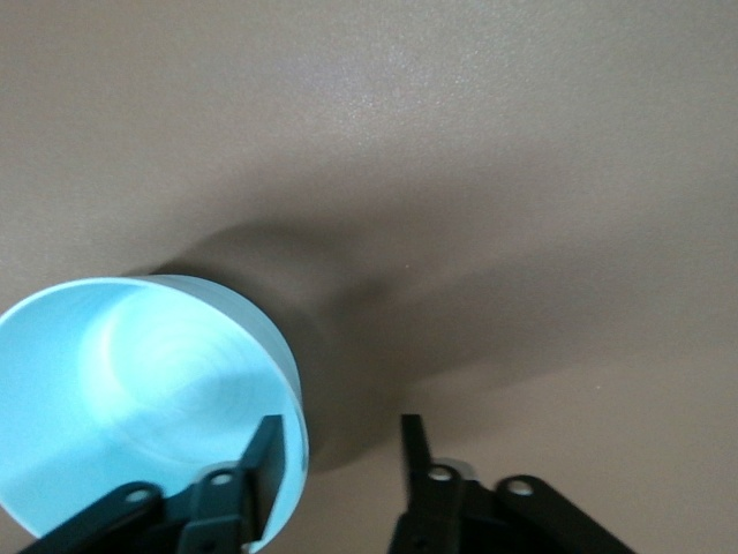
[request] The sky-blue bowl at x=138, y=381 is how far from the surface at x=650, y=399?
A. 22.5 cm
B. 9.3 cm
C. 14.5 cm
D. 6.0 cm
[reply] A
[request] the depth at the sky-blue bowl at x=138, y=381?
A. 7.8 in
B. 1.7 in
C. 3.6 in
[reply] A
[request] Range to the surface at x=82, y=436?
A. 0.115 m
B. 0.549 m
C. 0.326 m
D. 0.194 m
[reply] D
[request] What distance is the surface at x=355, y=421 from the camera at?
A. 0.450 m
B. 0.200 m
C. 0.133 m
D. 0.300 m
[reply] B
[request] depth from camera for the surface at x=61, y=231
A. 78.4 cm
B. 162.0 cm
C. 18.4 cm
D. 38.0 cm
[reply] C
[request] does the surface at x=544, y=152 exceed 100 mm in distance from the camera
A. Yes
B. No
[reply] A
